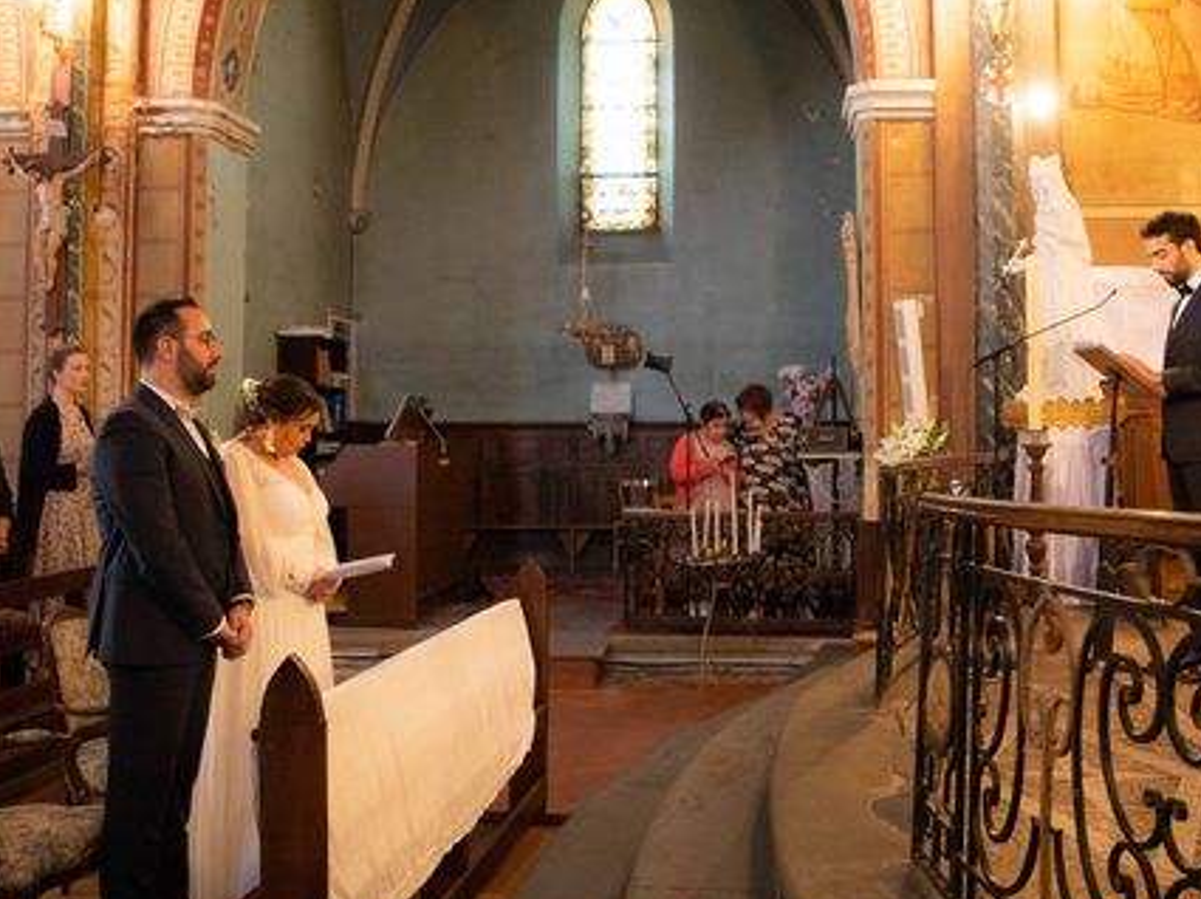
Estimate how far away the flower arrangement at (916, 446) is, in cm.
657.4
